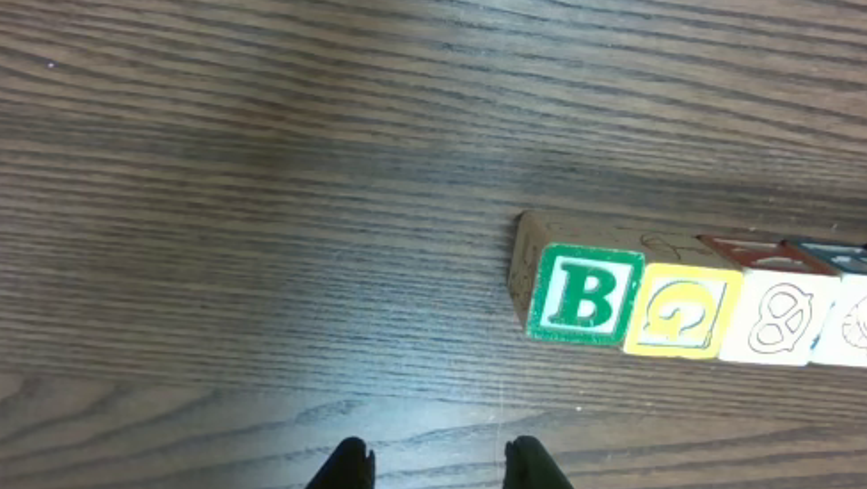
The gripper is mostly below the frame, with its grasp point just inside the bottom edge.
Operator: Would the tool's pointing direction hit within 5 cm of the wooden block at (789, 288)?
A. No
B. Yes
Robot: A
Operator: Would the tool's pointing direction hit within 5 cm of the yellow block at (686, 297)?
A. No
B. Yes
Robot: A
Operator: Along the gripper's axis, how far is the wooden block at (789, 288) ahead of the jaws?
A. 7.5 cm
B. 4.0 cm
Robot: A
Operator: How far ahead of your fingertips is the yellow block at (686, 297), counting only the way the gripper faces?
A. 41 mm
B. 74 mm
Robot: B
